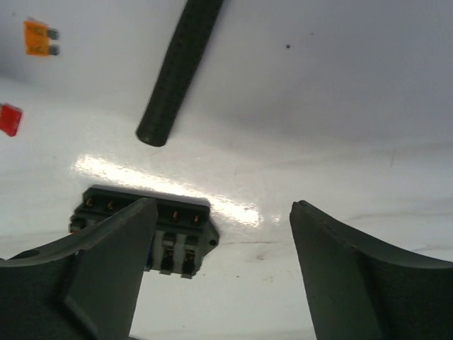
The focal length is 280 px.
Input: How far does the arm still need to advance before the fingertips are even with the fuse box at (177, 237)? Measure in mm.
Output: 6 millimeters.
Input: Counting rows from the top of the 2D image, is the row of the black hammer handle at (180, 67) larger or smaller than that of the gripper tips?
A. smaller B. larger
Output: A
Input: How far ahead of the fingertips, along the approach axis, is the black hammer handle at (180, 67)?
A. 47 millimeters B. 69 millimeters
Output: B
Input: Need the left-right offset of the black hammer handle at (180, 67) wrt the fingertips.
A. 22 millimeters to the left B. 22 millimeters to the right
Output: A
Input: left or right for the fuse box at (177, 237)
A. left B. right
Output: A
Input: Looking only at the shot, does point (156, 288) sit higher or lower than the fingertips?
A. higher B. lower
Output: B
